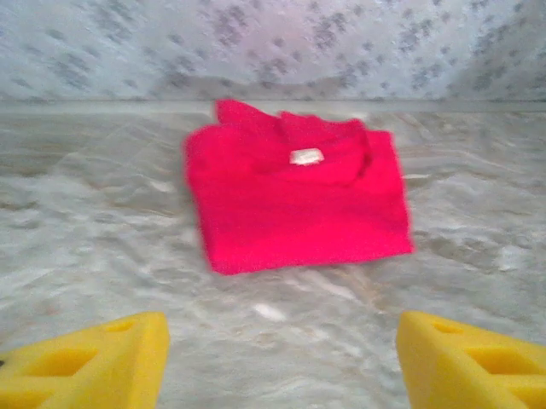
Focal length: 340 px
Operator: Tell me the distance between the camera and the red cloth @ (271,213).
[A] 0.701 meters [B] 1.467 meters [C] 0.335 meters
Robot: [C]
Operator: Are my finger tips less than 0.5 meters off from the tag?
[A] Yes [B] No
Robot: [A]
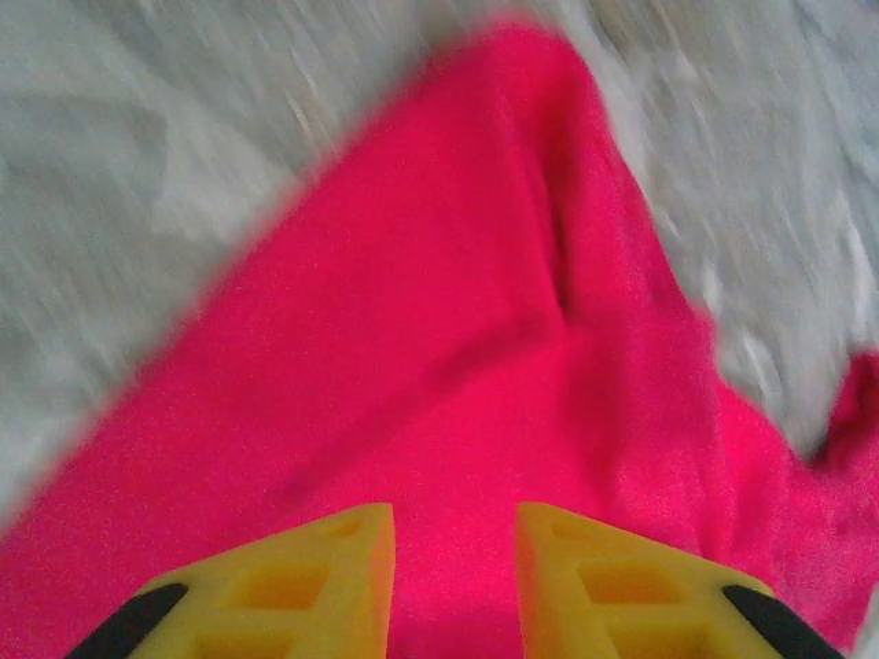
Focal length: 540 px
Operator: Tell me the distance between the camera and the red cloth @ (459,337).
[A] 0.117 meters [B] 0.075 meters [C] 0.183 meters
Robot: [C]
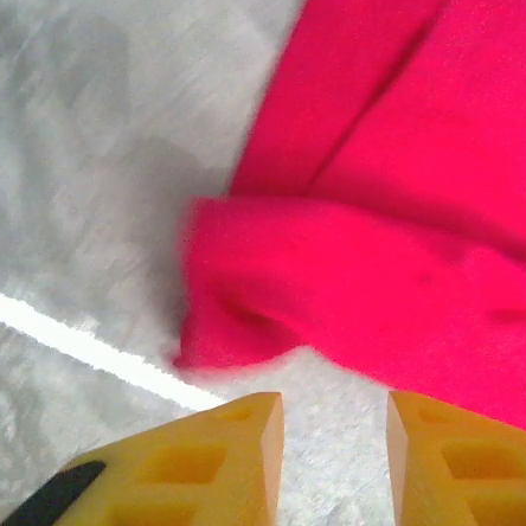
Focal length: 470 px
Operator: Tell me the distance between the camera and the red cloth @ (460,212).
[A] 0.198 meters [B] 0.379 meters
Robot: [A]
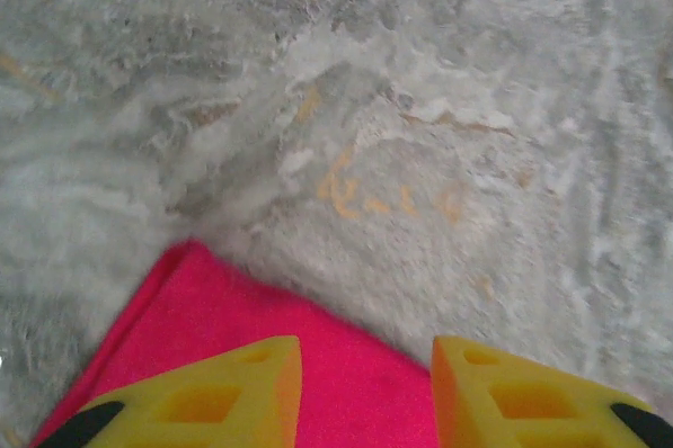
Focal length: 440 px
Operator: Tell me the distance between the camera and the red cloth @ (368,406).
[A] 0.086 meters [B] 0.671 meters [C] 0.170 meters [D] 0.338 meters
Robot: [C]
